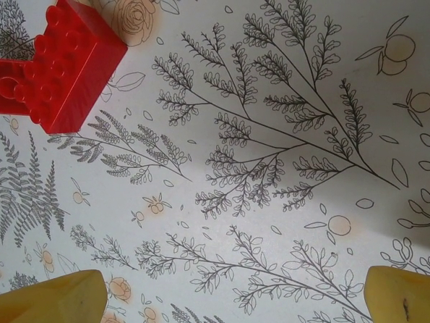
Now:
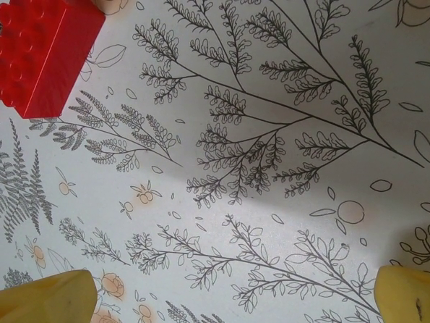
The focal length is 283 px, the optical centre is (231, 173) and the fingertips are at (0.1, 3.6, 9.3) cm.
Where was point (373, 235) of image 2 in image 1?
[358, 246]
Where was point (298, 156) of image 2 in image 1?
[295, 176]
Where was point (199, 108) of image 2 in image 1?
[209, 131]
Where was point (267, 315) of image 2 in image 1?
[264, 316]
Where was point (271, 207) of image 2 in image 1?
[270, 219]
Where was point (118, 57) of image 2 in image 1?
[138, 83]
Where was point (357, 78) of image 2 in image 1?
[345, 113]
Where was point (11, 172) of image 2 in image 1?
[25, 181]
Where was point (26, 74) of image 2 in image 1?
[54, 96]
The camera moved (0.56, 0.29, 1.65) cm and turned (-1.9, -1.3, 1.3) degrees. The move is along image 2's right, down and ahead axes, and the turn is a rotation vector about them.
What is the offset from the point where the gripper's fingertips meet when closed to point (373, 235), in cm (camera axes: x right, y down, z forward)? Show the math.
Match in image 1: (358, 246)
Lens distortion: small
With the camera's turn undone = (358, 246) rotated by (1.9, 1.3, -1.3) degrees = (366, 234)
Disparity in x = 366 - 373 = -7 px, too small to triangulate
Depth by eye ~ 9.9 cm
Right of the camera = (x - centre x) * depth / focal length = (373 - 231) * 9.9 / 283 = 5.0 cm
Down from the camera = (y - centre y) * depth / focal length = (235 - 173) * 9.9 / 283 = 2.2 cm
Offset = (right, down, depth) - fingertips = (5.0, 2.2, 9.9) - (0.1, 3.6, 9.3) = (4.9, -1.4, 0.6) cm
Would closing now pinch that exact spot? maybe
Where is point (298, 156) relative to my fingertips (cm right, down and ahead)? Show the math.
Match in image 1: (295, 176)
Lens distortion: small
With the camera's turn undone = (295, 176) rotated by (1.9, 1.3, -1.3) degrees = (302, 165)
Disparity in y = 165 - 156 = 9 px, too small to triangulate
Depth by eye ~ 10.4 cm
Right of the camera = (x - centre x) * depth / focal length = (298 - 231) * 10.4 / 283 = 2.5 cm
Down from the camera = (y - centre y) * depth / focal length = (156 - 173) * 10.4 / 283 = -0.6 cm
Offset = (right, down, depth) - fingertips = (2.5, -0.6, 10.4) - (0.1, 3.6, 9.3) = (2.4, -4.2, 1.1) cm
Would closing now pinch that exact spot? no
